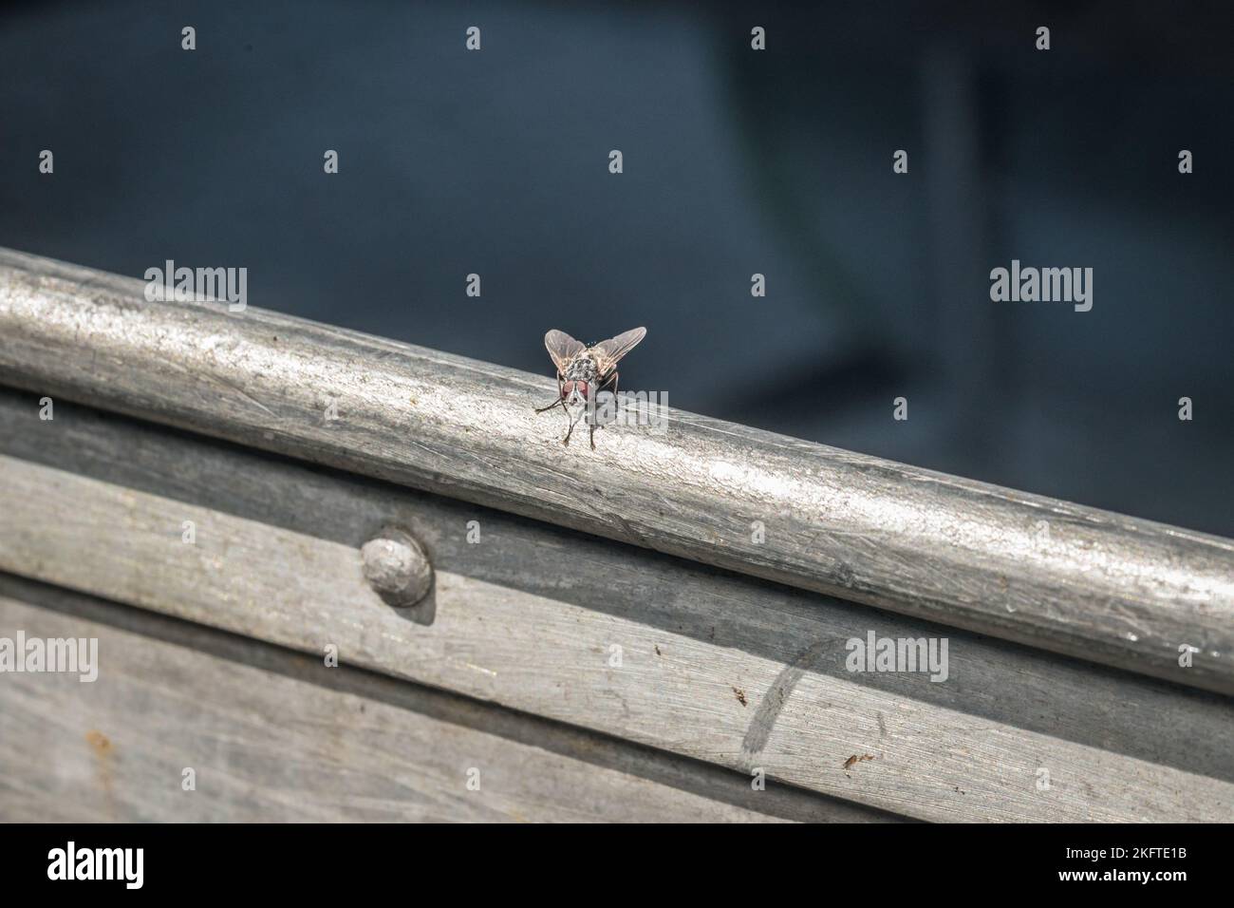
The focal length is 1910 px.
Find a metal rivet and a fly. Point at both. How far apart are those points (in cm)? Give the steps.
Metal rivet: pixel (396, 567), depth: about 14.1 cm
Fly: pixel (585, 372), depth: about 14.3 cm
Difference across the image: about 2.0 cm
Depth difference = 14.3 - 14.1 = 0.2 cm
Straight-line distance = sqrt(difference across the image^2 + depth difference^2) = sqrt(2.0^2 + 0.2^2) = 2.0 cm
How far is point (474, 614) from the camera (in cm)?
14.3
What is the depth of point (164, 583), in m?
0.152
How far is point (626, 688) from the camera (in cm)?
14.2
